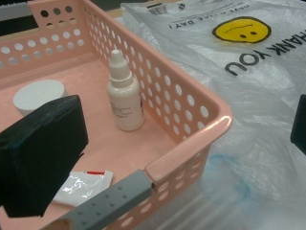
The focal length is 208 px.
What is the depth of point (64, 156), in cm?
7.1
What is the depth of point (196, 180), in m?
0.183
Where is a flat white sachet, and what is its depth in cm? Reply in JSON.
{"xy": [84, 185], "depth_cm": 17.5}
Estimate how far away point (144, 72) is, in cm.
19.9
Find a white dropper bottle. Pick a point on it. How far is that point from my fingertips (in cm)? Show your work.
Where the fingertips would meet: pixel (188, 106), depth ≈ 10.8 cm
White dropper bottle: pixel (124, 96), depth ≈ 18.7 cm
Forward = object depth - fingertip depth = 18.7 - 10.8 = 7.9 cm
Right of the fingertips ≈ -5.3 cm
Down from the fingertips ≈ -1.2 cm
Distance = sqrt(forward^2 + right^2 + down^2) = sqrt(7.9^2 + (-5.3)^2 + (-1.2)^2) = 9.6 cm
